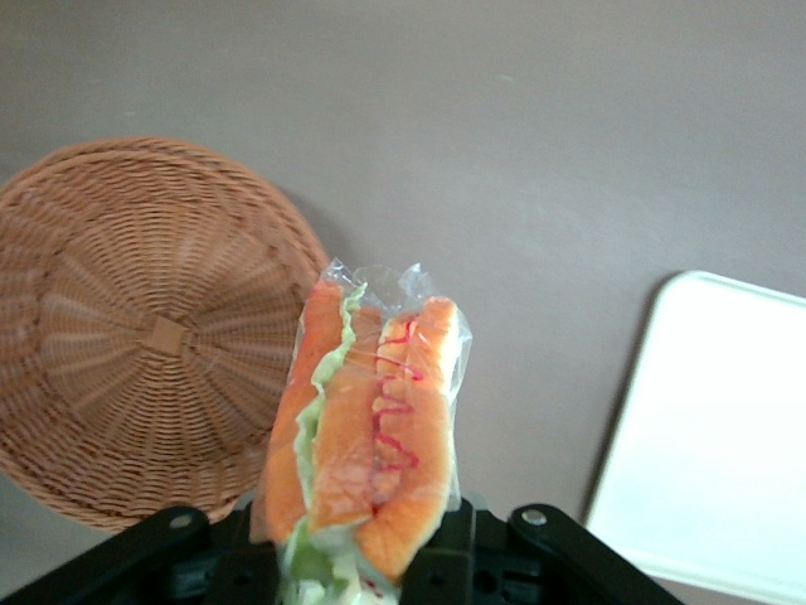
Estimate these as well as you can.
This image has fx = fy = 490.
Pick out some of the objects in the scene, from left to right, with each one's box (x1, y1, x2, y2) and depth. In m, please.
1. brown wicker basket: [0, 137, 326, 531], 0.383 m
2. white rectangular tray: [587, 272, 806, 605], 0.427 m

